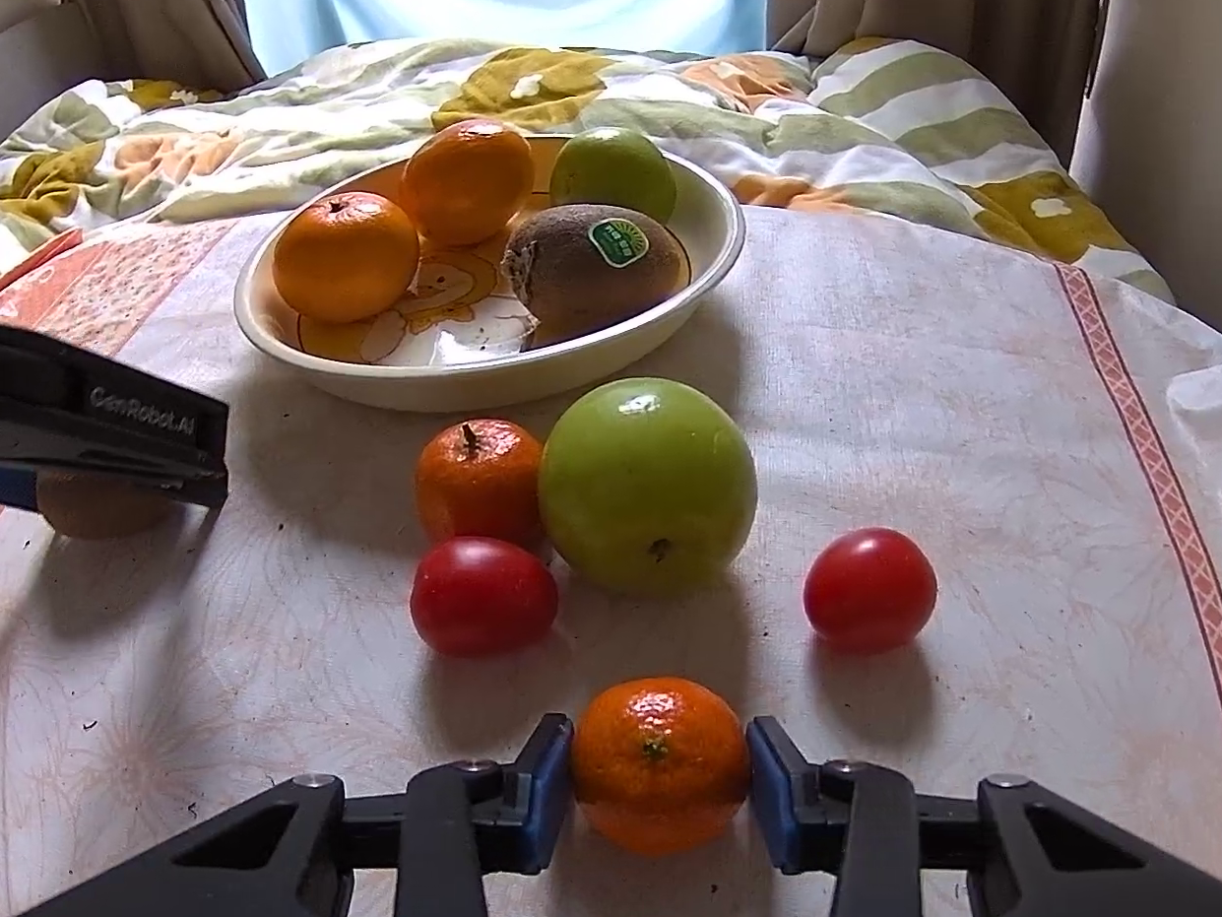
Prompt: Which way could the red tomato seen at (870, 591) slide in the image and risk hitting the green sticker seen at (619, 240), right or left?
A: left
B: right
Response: A: left

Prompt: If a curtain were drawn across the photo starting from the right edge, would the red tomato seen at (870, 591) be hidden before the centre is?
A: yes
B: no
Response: A: yes

